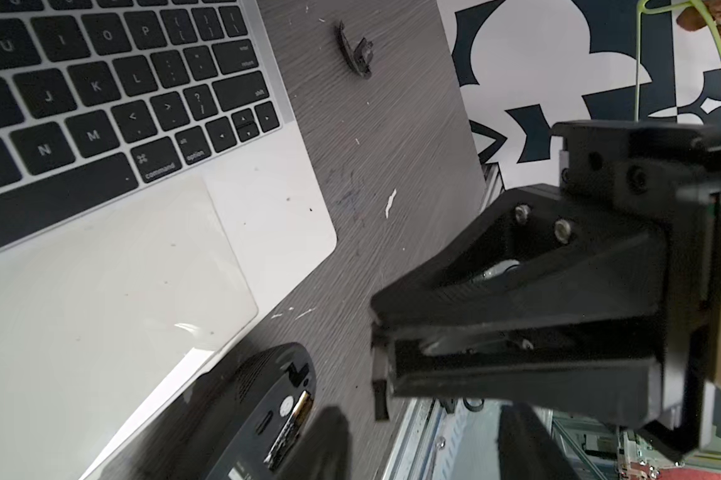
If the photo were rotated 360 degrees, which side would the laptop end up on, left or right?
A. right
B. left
B
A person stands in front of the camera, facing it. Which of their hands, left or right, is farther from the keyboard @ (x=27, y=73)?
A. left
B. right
A
